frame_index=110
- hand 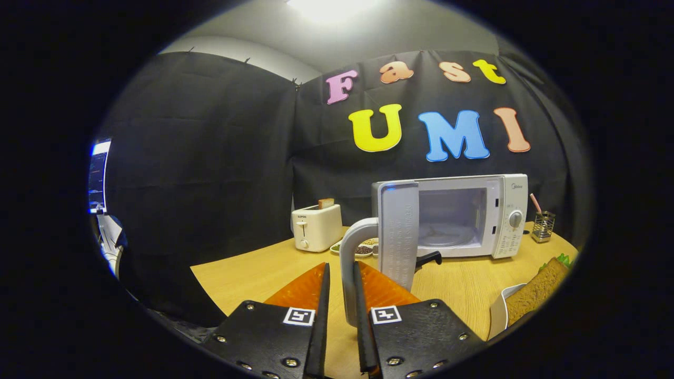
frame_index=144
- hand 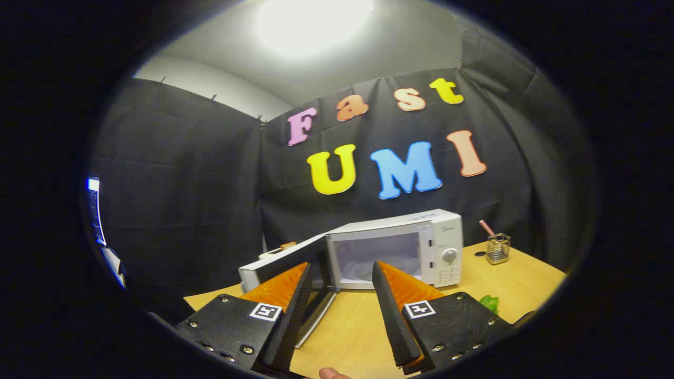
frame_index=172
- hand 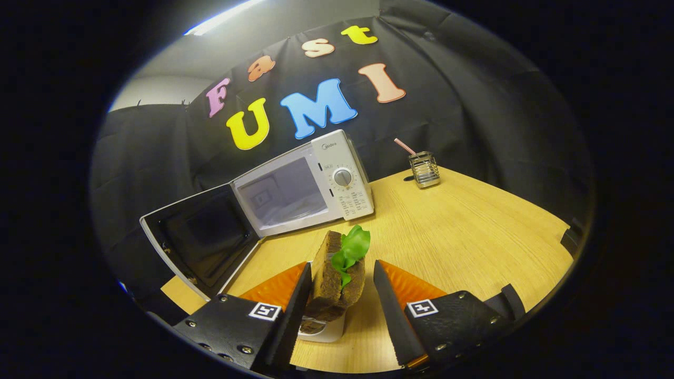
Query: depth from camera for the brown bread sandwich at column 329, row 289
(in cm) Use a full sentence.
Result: From the viewpoint of this photo, the brown bread sandwich at column 329, row 289 is 10.7 cm away.
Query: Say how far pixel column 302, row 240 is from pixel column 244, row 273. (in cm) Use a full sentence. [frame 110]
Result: From pixel column 302, row 240 to pixel column 244, row 273 it is 24.0 cm.
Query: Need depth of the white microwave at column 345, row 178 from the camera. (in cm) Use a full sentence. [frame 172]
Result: Looking through the camera, the white microwave at column 345, row 178 is about 38.3 cm away.
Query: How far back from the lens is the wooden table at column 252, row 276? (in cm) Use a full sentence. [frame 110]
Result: Measured from the camera, the wooden table at column 252, row 276 is 34.4 cm away.
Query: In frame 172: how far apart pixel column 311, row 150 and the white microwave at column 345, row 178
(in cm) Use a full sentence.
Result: The Euclidean distance from pixel column 311, row 150 to the white microwave at column 345, row 178 measures 11.0 cm.
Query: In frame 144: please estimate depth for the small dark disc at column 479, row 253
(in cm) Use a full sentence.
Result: The depth of the small dark disc at column 479, row 253 is 48.3 cm.
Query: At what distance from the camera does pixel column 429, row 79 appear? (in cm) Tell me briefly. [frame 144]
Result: Pixel column 429, row 79 is at a depth of 78.7 cm.
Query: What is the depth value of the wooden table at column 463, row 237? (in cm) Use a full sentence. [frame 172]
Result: The wooden table at column 463, row 237 lies at roughly 19.7 cm from the camera.
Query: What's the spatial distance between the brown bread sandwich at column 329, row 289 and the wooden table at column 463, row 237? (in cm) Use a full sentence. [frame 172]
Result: The Euclidean distance from the brown bread sandwich at column 329, row 289 to the wooden table at column 463, row 237 measures 20.5 cm.
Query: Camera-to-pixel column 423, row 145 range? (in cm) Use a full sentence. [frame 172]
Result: The distance from the camera to pixel column 423, row 145 is 70.9 cm.
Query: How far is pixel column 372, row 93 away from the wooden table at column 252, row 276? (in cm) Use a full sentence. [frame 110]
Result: The segment joining pixel column 372, row 93 and the wooden table at column 252, row 276 has a length of 113.4 cm.
